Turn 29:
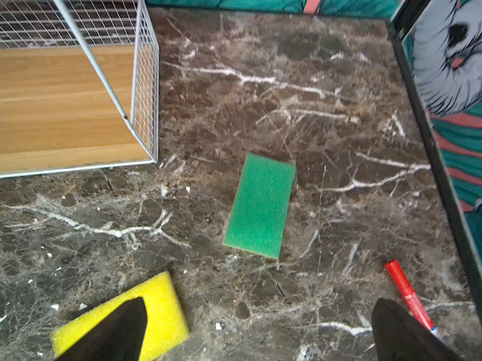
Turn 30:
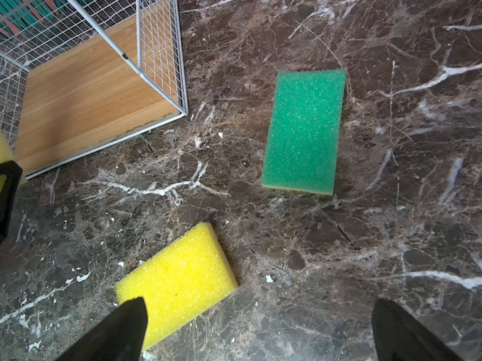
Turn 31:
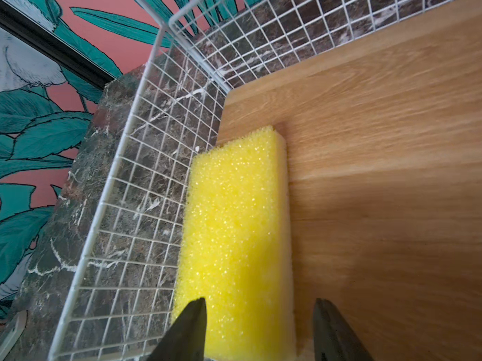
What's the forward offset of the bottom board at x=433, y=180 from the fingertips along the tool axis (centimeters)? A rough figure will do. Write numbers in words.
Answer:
three centimetres
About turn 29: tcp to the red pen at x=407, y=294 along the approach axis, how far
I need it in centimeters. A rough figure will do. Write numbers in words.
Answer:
thirteen centimetres
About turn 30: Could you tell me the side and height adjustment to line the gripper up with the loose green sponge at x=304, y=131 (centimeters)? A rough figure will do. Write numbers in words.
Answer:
five centimetres right, two centimetres up
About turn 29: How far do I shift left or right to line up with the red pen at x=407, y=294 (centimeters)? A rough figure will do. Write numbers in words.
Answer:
eighteen centimetres right
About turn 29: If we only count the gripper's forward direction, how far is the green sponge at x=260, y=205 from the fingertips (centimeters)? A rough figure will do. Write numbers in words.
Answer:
nineteen centimetres
